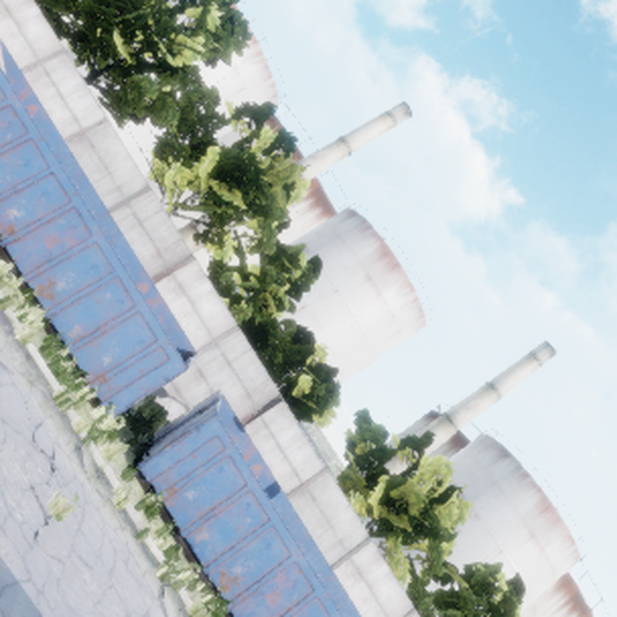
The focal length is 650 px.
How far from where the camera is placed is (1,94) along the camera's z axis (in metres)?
15.8

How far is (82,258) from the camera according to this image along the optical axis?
633 inches

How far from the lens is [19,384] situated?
12766 mm

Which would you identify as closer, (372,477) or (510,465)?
(372,477)

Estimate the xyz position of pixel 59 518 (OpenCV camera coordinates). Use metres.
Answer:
(-3.80, 3.11, 10.99)

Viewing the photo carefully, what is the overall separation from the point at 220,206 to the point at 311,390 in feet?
27.2

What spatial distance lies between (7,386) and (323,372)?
16759mm

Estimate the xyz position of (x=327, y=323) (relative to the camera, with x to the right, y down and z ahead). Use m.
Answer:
(1.69, 0.83, 53.73)

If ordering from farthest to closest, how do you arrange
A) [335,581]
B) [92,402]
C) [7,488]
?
[335,581] → [92,402] → [7,488]

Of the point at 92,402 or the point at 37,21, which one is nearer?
the point at 92,402

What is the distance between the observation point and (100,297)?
53.0 ft

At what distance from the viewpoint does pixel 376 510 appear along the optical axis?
25.6 m

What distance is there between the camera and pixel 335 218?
58291 millimetres

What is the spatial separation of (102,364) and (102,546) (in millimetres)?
4992

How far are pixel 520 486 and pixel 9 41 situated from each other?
167ft

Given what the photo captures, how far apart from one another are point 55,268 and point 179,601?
781 centimetres

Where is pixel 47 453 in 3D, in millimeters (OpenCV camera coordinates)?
(-4467, 2369, 12134)

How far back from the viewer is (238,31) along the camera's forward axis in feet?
87.7

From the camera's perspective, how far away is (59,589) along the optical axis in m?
10.0

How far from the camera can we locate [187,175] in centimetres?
2573

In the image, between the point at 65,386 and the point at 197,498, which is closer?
the point at 65,386

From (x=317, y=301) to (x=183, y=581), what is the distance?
39327 mm

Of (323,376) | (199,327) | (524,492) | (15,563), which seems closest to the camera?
(15,563)
